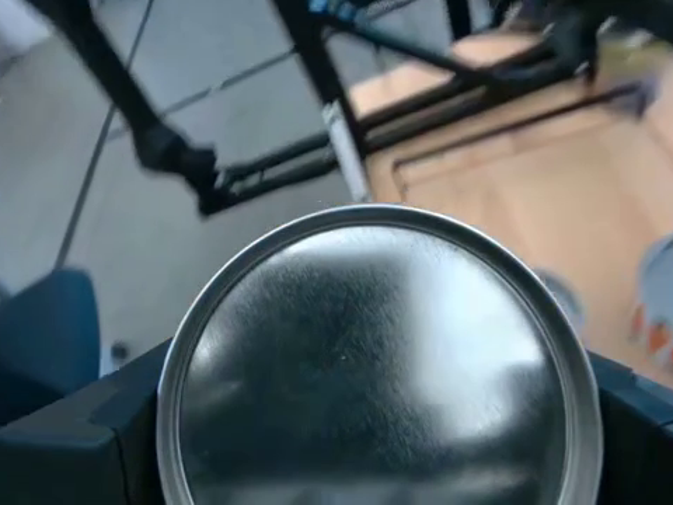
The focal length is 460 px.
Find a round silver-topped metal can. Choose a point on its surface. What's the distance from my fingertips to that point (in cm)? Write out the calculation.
Where the fingertips would meet: at (360, 332), depth ≈ 10.9 cm
Round silver-topped metal can: at (377, 366), depth ≈ 7.3 cm
Ahead = object depth − fingertip depth = 7.3 − 10.9 = -3.6 cm
Right of the fingertips ≈ -0.1 cm
Down from the fingertips ≈ -0.1 cm
Total distance = √(ahead² + right² + down²) = √((-3.6)² + (-0.1)² + (-0.1)²) = 3.6 cm
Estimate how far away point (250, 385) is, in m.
0.07
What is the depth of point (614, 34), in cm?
50.8
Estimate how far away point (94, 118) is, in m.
3.22
